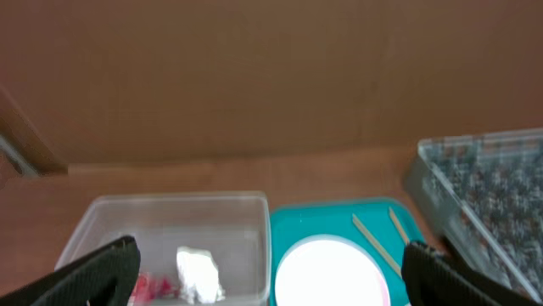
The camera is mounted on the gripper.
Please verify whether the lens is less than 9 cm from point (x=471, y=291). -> Yes
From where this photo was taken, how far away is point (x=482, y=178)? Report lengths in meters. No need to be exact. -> I'd estimate 0.62 m.
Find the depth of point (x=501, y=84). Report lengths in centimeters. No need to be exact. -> It's roughly 66 cm from the lens.
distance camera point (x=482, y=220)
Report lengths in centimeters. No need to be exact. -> I'd estimate 55 cm.
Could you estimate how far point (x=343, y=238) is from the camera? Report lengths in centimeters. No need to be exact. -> Maybe 54 cm.
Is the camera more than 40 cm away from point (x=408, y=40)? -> Yes
